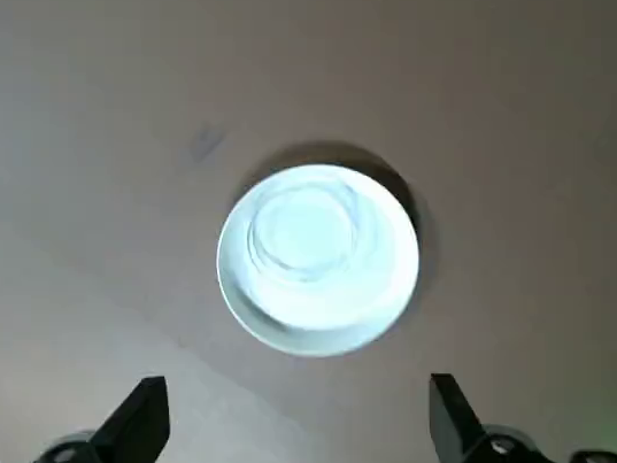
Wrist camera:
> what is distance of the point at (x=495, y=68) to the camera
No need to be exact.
38 centimeters
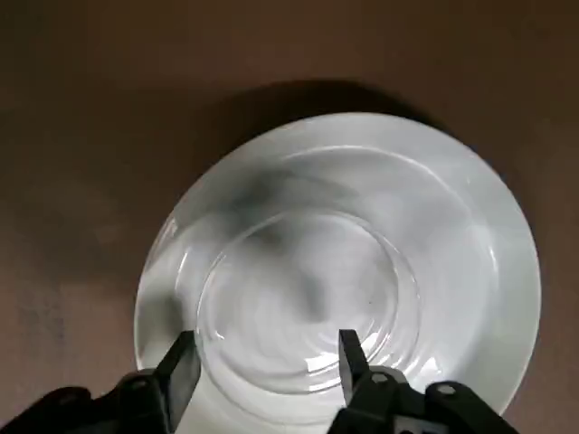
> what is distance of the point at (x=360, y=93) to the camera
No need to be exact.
16 centimeters
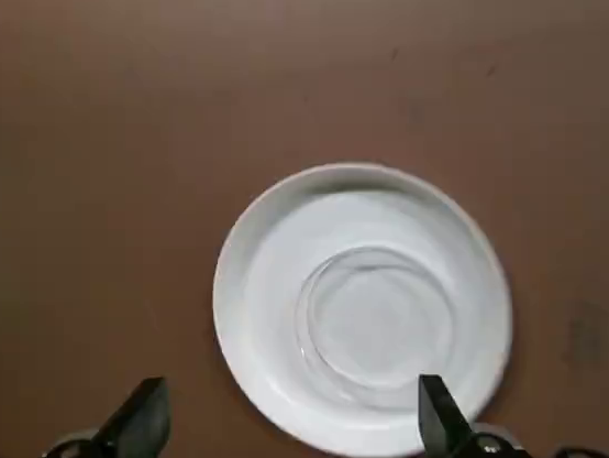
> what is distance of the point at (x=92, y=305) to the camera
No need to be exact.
35 centimeters
